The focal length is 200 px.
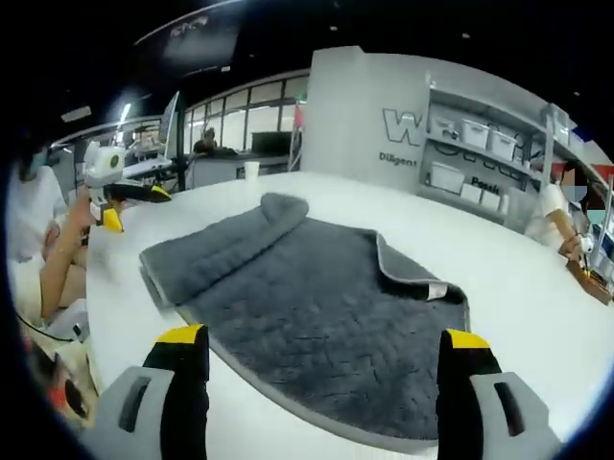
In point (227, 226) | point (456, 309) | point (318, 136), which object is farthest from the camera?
point (318, 136)

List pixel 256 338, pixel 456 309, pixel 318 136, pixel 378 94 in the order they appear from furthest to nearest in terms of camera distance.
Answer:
pixel 318 136 → pixel 378 94 → pixel 456 309 → pixel 256 338

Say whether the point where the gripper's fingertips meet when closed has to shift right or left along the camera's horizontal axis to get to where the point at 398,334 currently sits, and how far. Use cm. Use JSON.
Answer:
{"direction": "right", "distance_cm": 7.0}

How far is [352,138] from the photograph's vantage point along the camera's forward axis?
2516 millimetres

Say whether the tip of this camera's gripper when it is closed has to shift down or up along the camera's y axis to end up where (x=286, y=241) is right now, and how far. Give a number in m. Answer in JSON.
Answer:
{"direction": "up", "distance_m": 0.052}

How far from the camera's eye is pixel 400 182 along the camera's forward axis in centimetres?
246.7

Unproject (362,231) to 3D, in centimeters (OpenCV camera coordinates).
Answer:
(8.6, -1.4, 39.4)

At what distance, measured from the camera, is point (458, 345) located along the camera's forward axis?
6.7 cm

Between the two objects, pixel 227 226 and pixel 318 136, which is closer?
pixel 227 226

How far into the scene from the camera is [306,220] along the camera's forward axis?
43.1 centimetres

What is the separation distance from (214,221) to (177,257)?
19.4cm

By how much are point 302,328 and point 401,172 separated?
266.7 centimetres

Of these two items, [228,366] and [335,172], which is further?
[335,172]

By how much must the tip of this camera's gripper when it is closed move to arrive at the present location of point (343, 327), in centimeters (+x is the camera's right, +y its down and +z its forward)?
(1.4, 3.3, 6.0)

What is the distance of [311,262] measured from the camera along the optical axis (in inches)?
11.54

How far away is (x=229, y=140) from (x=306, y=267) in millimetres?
5209

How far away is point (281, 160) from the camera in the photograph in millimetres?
2801

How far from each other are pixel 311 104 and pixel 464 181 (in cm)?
234.4

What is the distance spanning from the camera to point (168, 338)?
6.6cm

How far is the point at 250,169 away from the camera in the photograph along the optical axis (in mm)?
830

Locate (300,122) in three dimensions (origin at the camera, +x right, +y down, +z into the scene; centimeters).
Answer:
(-24.7, -163.0, 249.4)

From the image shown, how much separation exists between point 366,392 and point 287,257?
217 mm

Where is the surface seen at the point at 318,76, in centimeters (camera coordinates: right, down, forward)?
(-0.7, -238.3, 226.6)

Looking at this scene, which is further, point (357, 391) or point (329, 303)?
point (329, 303)

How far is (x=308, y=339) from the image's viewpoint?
17.0 cm

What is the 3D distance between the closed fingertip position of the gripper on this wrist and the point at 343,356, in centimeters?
5.7

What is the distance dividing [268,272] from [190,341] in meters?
0.19
